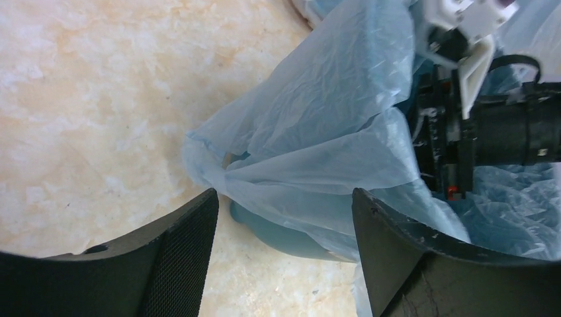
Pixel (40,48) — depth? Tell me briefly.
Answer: About 30.5 cm.
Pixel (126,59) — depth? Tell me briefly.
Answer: About 35.1 cm.
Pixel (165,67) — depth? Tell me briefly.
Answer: About 37.8 cm.
